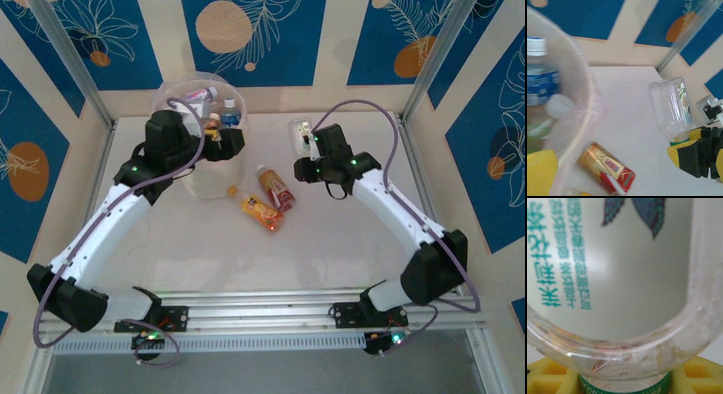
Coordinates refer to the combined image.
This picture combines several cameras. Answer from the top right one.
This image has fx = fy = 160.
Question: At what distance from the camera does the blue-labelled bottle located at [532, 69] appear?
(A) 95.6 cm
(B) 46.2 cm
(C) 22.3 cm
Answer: C

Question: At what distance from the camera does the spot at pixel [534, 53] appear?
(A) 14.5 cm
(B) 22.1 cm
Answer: B

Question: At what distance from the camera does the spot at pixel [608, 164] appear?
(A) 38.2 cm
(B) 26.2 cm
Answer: A

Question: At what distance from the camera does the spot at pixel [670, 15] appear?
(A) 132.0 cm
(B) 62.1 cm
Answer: B

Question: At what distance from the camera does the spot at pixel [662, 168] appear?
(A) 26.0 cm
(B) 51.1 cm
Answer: B

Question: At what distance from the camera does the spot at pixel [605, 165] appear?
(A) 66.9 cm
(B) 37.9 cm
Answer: B

